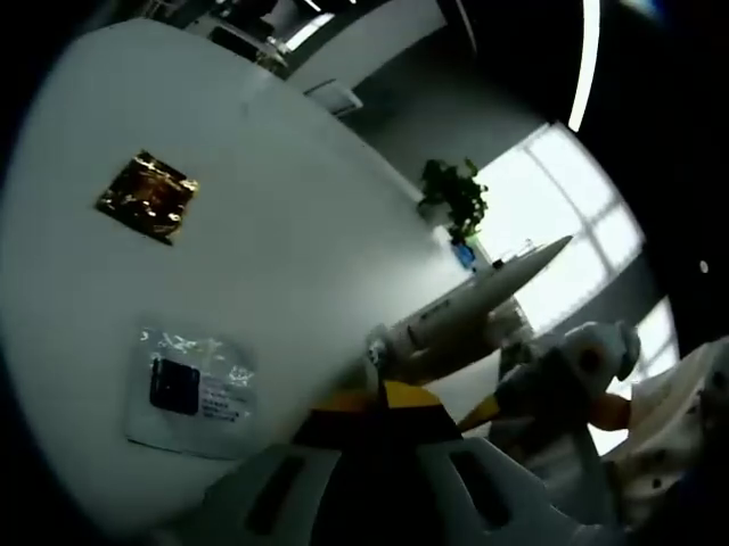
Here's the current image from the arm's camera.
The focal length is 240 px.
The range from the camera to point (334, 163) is 45.4 cm.
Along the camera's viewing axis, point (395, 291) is 31.1 cm out.
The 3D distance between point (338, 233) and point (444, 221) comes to 83.6 cm.
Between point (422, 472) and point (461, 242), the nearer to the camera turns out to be point (422, 472).
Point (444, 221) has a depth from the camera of 101.0 cm.
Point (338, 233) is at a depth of 28.0 cm.
